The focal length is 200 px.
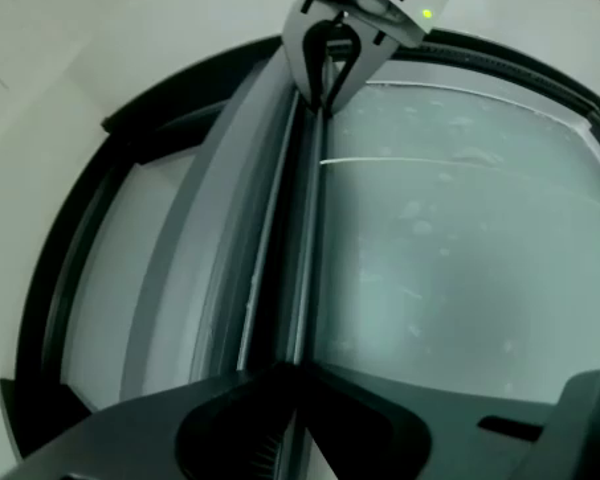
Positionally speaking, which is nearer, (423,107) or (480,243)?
(480,243)

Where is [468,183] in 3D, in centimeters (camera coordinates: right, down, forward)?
(21.2, -7.9, 21.2)

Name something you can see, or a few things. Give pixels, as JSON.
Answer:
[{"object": "bar", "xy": [302, 241]}]

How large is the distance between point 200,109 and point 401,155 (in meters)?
0.55

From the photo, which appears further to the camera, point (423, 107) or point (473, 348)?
point (423, 107)

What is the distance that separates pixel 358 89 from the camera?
0.17m

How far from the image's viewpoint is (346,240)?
205 mm

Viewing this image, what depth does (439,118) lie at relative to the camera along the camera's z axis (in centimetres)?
28.4

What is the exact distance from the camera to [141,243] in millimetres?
374

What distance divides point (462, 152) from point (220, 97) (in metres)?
0.56

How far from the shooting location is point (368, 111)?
31.5cm

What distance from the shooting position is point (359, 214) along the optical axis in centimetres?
21.6

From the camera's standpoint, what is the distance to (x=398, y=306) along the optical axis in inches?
6.41

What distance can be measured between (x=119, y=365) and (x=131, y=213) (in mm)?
378

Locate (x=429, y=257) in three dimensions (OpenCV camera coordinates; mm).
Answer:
(128, 14, 178)

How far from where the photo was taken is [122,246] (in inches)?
15.33

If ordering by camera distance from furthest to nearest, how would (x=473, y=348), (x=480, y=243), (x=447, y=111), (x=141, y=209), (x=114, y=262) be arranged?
(x=141, y=209) > (x=114, y=262) > (x=447, y=111) > (x=480, y=243) > (x=473, y=348)

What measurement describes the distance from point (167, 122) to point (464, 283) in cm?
79.6
